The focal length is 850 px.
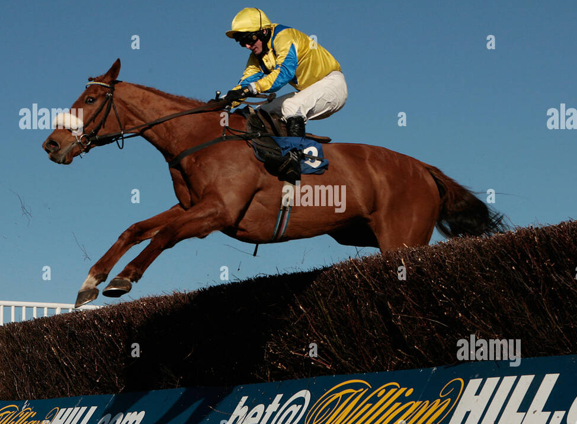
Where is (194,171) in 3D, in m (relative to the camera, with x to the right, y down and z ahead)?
(-0.77, -0.33, 6.97)

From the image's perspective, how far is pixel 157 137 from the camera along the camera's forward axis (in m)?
7.31

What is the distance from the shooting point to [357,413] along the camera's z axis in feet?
20.8

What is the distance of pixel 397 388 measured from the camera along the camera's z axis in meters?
6.22

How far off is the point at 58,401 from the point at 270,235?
4331 mm

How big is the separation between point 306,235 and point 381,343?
1259 millimetres

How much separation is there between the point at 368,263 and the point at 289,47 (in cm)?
192

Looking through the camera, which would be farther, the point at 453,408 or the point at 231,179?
the point at 231,179

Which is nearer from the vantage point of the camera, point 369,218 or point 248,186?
point 248,186

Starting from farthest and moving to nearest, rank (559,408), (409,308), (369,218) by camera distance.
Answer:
(369,218), (409,308), (559,408)

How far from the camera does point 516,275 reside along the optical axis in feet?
19.2

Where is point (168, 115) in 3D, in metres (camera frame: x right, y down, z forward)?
(-1.03, -0.83, 7.34)

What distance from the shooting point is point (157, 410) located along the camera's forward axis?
8484mm

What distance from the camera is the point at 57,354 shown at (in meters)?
10.6

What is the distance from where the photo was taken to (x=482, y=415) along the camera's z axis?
5400 millimetres

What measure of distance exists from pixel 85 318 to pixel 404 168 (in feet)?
14.8

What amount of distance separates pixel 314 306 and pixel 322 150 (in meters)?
1.37

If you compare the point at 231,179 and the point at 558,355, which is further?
the point at 231,179

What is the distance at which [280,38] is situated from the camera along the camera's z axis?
23.5ft

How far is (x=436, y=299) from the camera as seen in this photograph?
6374 millimetres

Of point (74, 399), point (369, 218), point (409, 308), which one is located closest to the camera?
point (409, 308)

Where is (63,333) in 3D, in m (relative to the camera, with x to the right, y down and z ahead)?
(-2.82, 1.52, 10.69)

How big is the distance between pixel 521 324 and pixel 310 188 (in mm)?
2321
